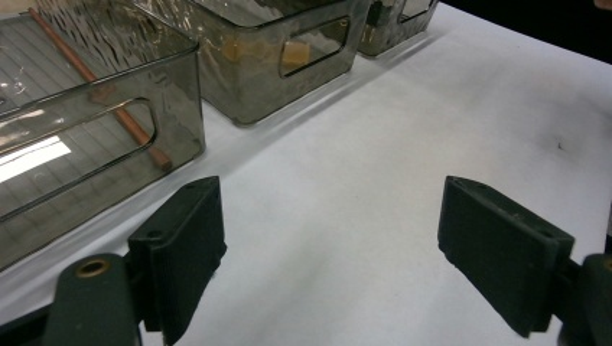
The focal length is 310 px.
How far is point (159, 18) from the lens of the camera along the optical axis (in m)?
0.174

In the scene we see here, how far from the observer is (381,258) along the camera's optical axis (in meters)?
0.180

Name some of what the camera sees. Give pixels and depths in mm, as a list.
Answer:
- stick (72, 58): 252 mm

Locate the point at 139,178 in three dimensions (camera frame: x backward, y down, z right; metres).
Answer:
(-0.178, 0.003, -0.095)

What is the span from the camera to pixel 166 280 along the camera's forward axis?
2.54 inches

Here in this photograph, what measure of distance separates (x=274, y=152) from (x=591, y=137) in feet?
1.020

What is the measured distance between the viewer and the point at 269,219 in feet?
0.611

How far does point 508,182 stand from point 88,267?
0.269 m

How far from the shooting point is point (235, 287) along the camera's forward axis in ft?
0.514

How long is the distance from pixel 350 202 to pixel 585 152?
0.244 metres

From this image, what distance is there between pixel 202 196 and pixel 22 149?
0.297 feet

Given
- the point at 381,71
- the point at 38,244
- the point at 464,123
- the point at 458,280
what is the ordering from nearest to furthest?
the point at 38,244 → the point at 458,280 → the point at 464,123 → the point at 381,71

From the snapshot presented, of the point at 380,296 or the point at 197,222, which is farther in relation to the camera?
the point at 380,296

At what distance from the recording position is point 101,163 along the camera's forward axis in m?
0.192

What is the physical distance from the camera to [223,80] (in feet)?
0.709

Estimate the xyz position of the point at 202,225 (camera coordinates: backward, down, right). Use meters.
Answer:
(-0.081, 0.013, -0.027)

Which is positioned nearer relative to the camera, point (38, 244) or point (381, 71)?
point (38, 244)

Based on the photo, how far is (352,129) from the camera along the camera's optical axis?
0.256 metres
